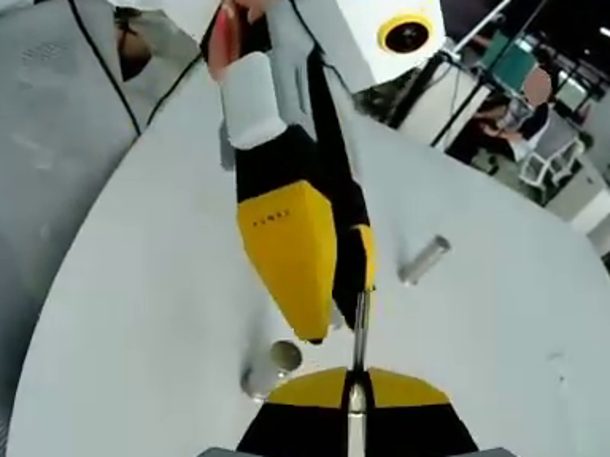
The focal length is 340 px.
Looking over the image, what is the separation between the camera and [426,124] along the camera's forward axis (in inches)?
80.03

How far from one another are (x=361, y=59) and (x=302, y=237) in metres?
0.102

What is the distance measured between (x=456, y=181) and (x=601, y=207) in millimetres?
3101

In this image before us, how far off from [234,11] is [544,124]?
97.24 inches

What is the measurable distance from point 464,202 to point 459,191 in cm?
2.9

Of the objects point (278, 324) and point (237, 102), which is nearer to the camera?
point (237, 102)

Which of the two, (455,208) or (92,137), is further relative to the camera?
(455,208)

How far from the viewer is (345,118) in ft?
0.565

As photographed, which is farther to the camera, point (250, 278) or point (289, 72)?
point (250, 278)

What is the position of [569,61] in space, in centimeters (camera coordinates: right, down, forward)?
(398.7, -260.0, 350.0)

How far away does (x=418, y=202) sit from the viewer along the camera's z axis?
47.1 centimetres

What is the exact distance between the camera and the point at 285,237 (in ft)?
0.357

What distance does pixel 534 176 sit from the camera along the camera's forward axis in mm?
2112

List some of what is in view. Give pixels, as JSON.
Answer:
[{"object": "cotter pin", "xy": [359, 332]}]

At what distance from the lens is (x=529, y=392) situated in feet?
0.989

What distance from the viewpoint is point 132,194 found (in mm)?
282

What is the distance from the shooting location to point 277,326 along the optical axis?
0.259 m

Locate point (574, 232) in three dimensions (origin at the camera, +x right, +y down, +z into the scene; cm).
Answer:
(79.3, 1.7, 76.8)
